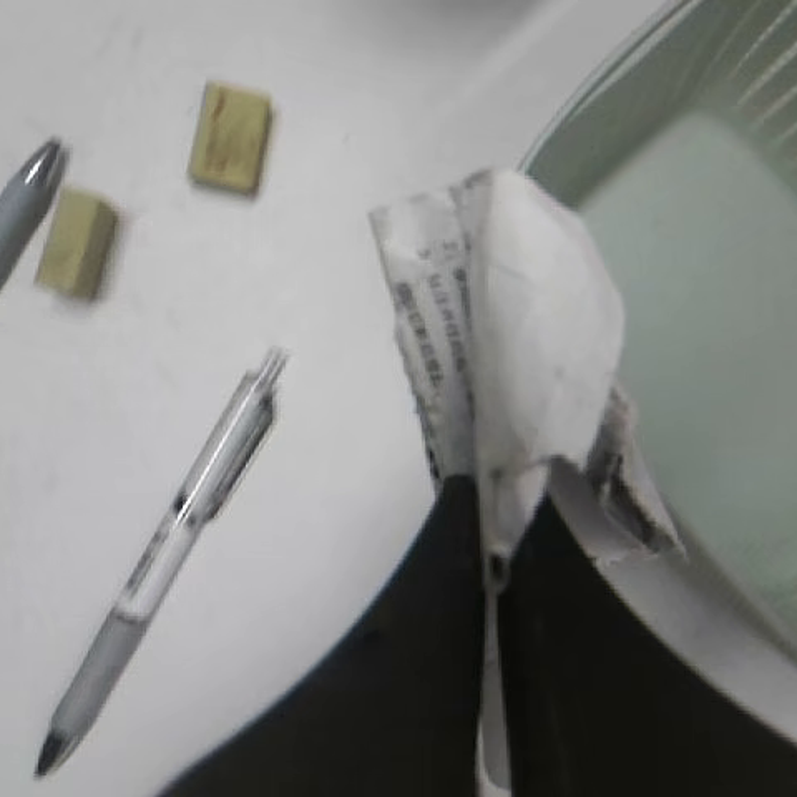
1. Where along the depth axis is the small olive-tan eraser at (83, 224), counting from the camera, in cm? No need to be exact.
about 25 centimeters
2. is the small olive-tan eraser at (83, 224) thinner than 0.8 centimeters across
no
